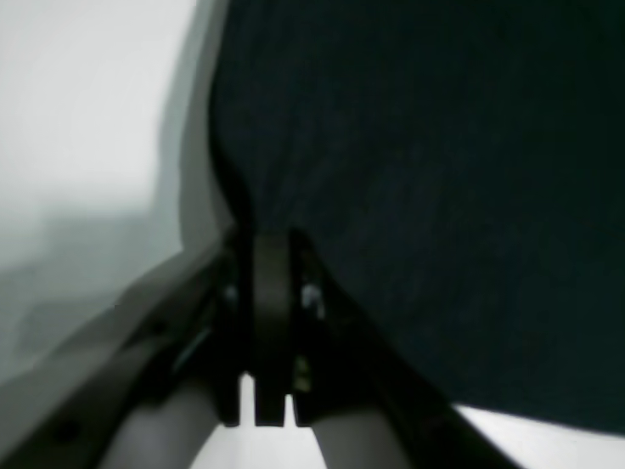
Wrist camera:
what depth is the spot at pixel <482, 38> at Estimated at 16.1 centimetres.
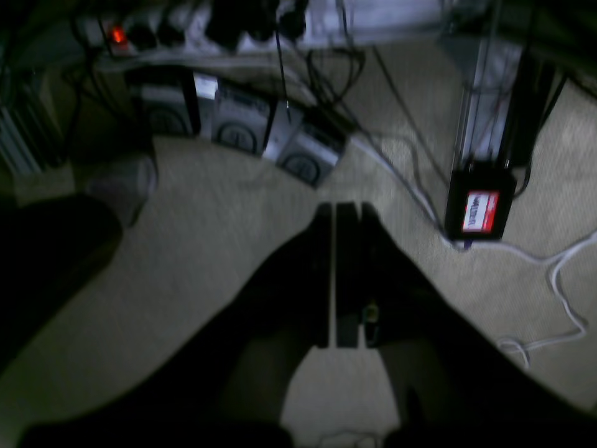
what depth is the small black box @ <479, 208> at Estimated at 49.0 centimetres.
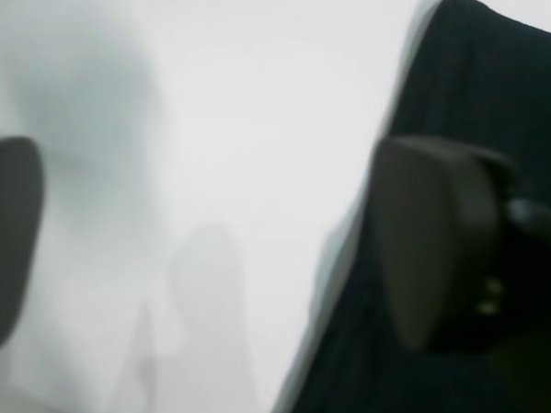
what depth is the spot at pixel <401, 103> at Estimated at 20.7 centimetres.
